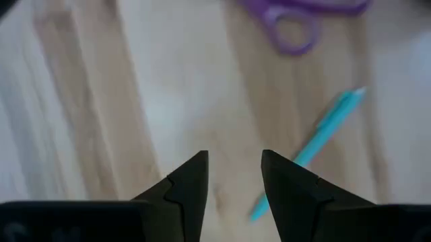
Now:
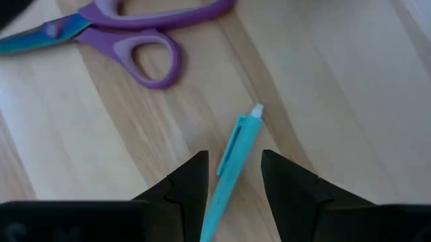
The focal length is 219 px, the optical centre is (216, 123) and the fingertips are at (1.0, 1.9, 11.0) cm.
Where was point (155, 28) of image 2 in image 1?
[304, 8]
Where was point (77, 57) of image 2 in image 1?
[220, 9]
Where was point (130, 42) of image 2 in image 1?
[278, 12]
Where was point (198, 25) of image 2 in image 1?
[333, 17]
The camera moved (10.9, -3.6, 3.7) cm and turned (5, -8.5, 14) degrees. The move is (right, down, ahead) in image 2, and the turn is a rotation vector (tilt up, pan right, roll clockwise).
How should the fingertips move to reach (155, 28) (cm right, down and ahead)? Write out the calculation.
Match in image 1: (304, 8)
Lens distortion: small
Without the rotation = (304, 8) rotated by (-5, 8.5, -14) degrees = (309, 3)
Disparity in x = 309 - 155 = 154 px
Pixels from centre = 309 - 216 = 93 px
Depth = (focal length × move right - pixels from centre × move ahead) / disparity = (219 × 10.9 - 93 × 3.7) / 154 = (2387.1 - 344.1) / 154 = 2043 / 154 = 13.3 cm
Right of the camera = (x - centre x) × depth / focal length = (155 - 216) × 13.3 / 219 = -3.7 cm
Down from the camera = (y - centre y) × depth / focal length = (28 - 123) × 13.3 / 219 = -5.8 cm
From the fingertips = (right, down, depth) - fingertips = (-3.7, -5.8, 13.3) - (1.0, 1.9, 11.0) = (-4.7, -7.7, 2.3) cm
Would closing now pinch that exact spot? no
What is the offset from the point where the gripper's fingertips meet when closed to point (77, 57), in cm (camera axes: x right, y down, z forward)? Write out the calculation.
Match in image 1: (220, 9)
Lens distortion: small
Without the rotation = (220, 9) rotated by (-5, 8.5, -14) degrees = (227, 30)
Disparity in x = 227 - 77 = 150 px
Pixels from centre = 227 - 216 = 11 px
Depth = (focal length × move right - pixels from centre × move ahead) / disparity = (219 × 10.9 - 11 × 3.7) / 150 = (2387.1 - 40.7) / 150 = 2346.4 / 150 = 15.6 cm
Right of the camera ≈ -10.0 cm
Down from the camera ≈ -4.8 cm
From the fingertips = (right, down, depth) - fingertips = (-10.0, -4.8, 15.6) - (1.0, 1.9, 11.0) = (-11.0, -6.7, 4.6) cm
Would closing now pinch that exact spot? no
